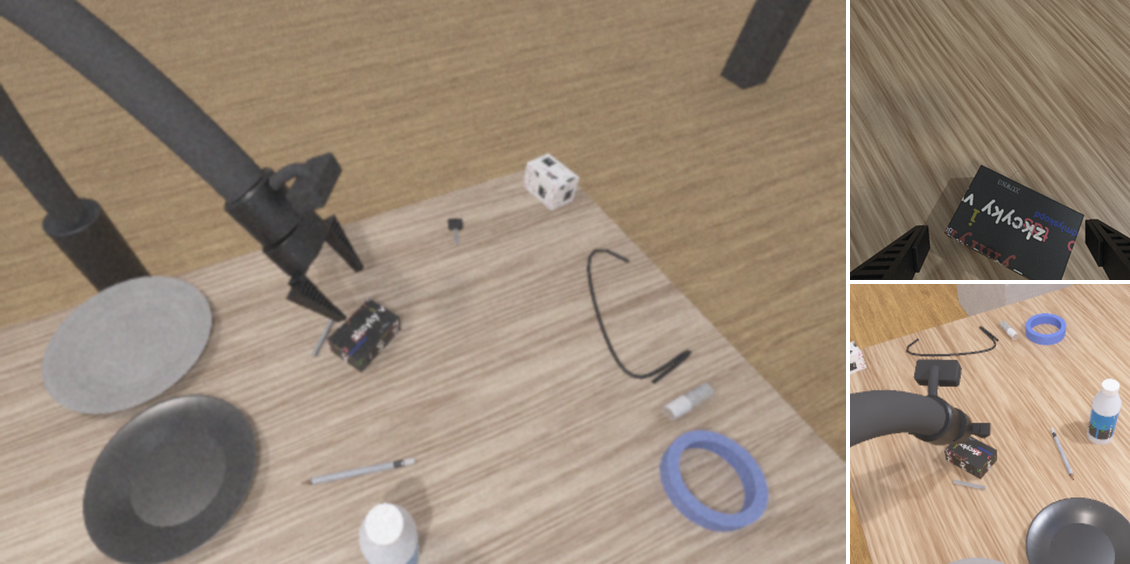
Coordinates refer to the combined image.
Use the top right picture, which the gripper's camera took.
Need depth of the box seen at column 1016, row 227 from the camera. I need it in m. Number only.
0.195
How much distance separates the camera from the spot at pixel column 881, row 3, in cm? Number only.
31.7
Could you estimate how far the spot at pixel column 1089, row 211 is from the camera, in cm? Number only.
23.3
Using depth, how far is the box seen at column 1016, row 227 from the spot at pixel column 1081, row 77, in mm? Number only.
172
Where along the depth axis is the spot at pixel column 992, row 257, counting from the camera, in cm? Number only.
18.7
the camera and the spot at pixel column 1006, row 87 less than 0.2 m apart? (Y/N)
N
